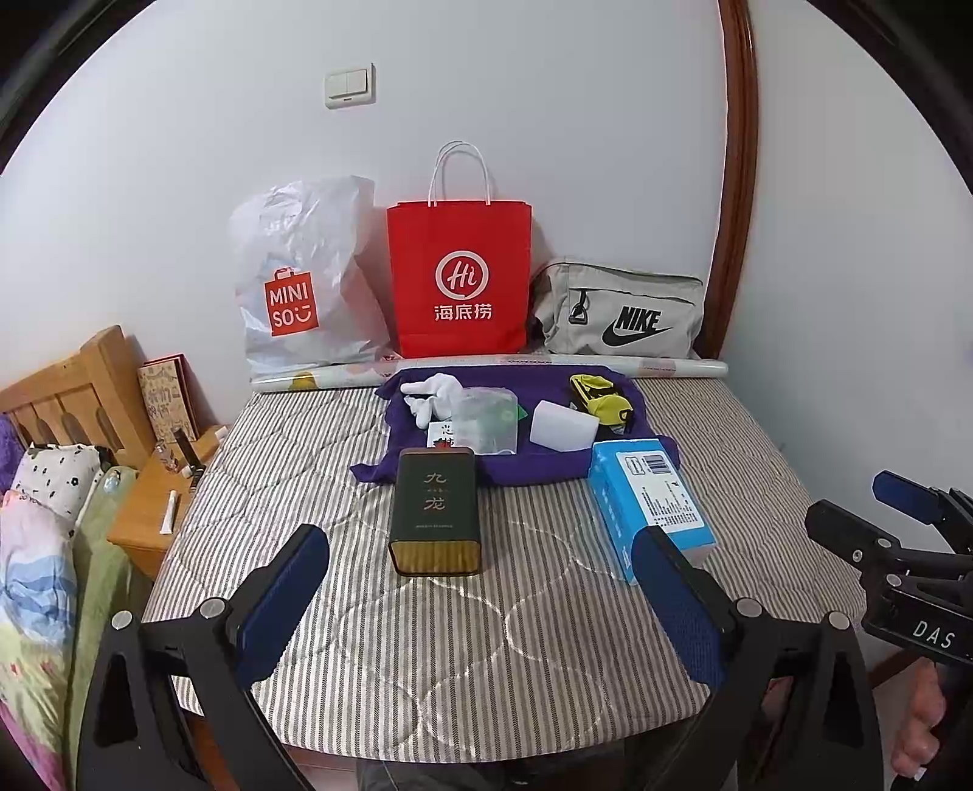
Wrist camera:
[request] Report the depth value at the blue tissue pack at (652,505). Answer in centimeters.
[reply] 33.0
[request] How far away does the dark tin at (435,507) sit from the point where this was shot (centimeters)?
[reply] 32.6
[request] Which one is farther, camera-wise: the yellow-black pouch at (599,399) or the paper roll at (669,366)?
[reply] paper roll
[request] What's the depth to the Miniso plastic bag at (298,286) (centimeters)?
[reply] 48.7
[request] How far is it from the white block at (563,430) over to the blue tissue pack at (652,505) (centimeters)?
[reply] 15.4
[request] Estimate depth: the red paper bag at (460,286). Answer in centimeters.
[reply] 57.9
